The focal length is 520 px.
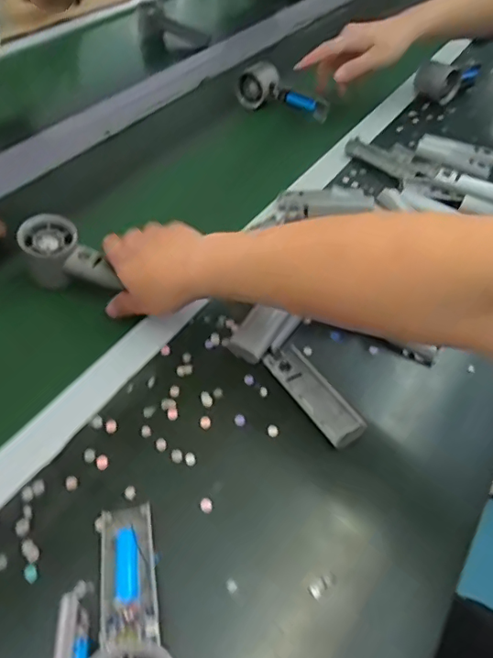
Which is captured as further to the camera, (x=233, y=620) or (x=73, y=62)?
(x=73, y=62)

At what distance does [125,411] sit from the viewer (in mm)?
441

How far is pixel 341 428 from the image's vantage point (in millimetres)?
420

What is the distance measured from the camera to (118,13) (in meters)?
1.138

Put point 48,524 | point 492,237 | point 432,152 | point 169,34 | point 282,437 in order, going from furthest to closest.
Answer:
point 169,34, point 432,152, point 282,437, point 48,524, point 492,237

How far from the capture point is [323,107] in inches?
32.85

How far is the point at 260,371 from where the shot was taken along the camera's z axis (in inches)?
18.43

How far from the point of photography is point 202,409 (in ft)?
1.461

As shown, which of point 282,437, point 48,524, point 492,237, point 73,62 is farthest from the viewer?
point 73,62

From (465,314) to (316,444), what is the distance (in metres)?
0.161

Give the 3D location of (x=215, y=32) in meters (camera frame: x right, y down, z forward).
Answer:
(-0.102, -0.980, 1.713)

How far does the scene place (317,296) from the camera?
0.377 m

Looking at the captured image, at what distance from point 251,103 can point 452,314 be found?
2.260ft

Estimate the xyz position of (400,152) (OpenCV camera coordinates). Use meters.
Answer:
(0.227, -0.259, 0.760)

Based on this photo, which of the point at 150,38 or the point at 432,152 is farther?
the point at 150,38

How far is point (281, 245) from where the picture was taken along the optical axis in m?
0.381

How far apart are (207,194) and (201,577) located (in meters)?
1.014

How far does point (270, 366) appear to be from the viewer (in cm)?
47.0

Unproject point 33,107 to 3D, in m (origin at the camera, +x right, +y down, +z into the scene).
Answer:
(-0.598, -0.621, 1.454)

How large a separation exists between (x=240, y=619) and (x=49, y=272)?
1.287 feet

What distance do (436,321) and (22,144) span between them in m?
1.543
